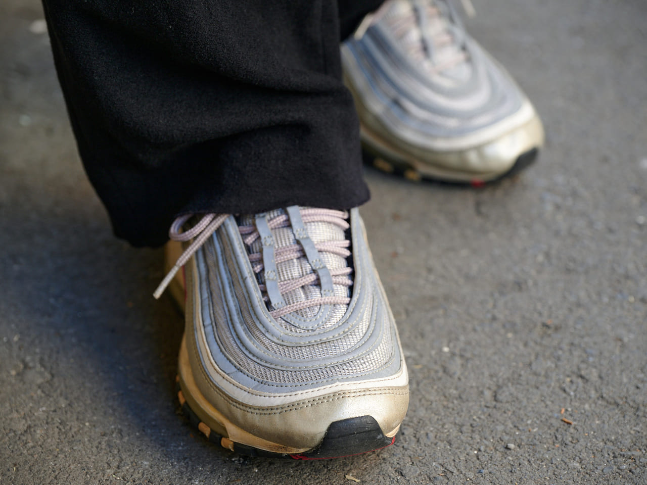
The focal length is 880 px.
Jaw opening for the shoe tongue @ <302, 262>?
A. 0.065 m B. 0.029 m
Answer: A
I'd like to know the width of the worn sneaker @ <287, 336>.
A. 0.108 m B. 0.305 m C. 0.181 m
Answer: A
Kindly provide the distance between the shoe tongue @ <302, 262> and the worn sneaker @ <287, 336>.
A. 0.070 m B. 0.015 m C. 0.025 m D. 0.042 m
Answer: D
